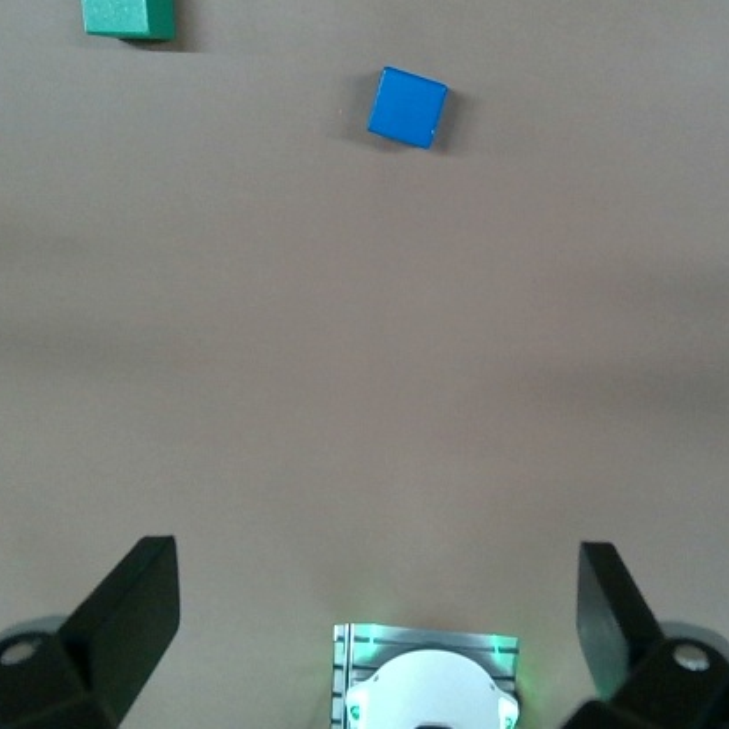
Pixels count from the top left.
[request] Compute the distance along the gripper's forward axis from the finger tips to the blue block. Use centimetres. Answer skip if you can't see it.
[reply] 36.7
